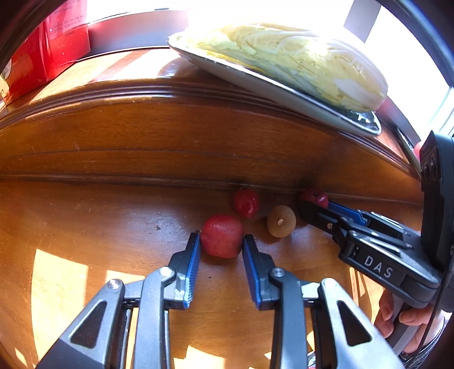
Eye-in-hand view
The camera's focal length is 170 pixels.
By the rule that equal-sized things look smaller with distance, which of two equal-sized objects at these positions would seem smallest, the smaller red fruit seen at x=246, y=203 or the halved napa cabbage?
the smaller red fruit

A person stands in front of the camera, facing it. Which of their hands, left or right, is farther from the halved napa cabbage?
right

Looking at a transparency of this image from the side where it reads correctly, is the halved napa cabbage to the left or right?
right

